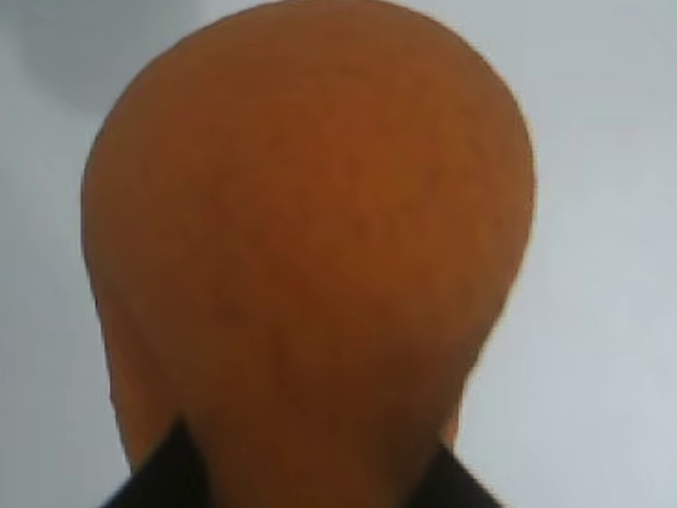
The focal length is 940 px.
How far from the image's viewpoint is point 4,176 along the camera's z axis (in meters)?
0.34

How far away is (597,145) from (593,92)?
0.060 feet

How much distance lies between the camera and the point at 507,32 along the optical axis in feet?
1.06

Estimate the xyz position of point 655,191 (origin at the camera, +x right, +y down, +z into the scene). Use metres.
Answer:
(0.108, -0.022, 0.327)

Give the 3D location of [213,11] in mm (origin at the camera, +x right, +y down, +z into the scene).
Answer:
(-44, -86, 326)

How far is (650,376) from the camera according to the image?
33.4cm

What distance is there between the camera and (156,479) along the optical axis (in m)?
0.09

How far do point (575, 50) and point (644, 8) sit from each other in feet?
0.09

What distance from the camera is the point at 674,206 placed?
1.073 feet

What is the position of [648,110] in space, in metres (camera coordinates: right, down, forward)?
(0.105, -0.049, 0.324)

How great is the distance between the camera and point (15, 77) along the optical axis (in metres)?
0.33

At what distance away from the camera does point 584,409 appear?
1.104ft

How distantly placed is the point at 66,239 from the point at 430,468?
0.885 ft

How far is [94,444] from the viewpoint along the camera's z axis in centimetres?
34.5

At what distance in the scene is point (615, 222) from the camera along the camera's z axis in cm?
32.8

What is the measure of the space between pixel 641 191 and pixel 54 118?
0.21m

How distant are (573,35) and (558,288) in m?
0.09
